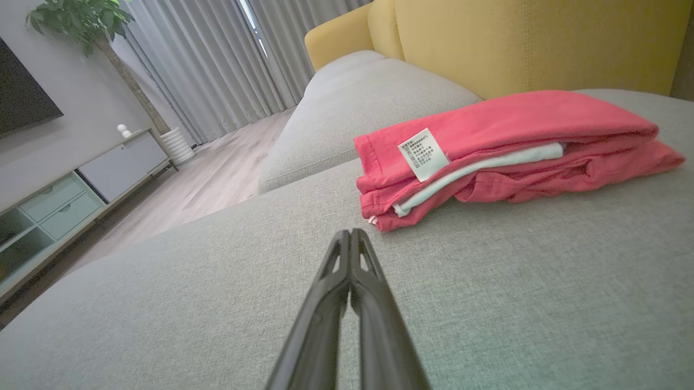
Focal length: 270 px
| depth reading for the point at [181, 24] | 116.8 in. |
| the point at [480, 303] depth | 6.1 in. |
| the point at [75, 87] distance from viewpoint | 90.0 in. |
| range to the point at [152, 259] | 14.3 in. |
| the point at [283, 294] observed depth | 8.4 in. |
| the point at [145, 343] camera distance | 8.9 in. |
